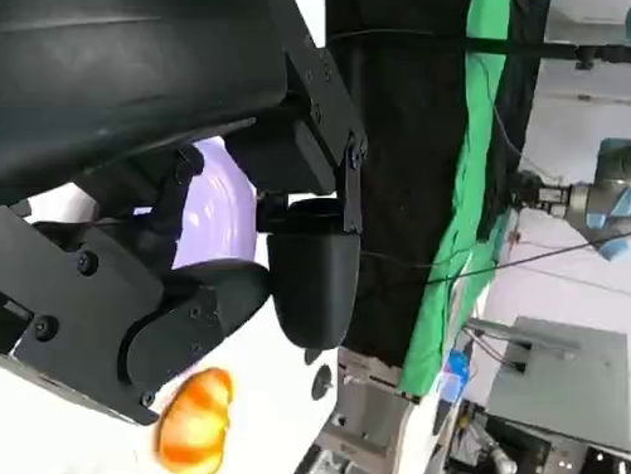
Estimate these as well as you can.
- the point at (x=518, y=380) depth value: 58.3 in
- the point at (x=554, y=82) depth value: 78.1 in
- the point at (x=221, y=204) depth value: 17.8 in
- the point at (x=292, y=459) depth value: 28.7 in
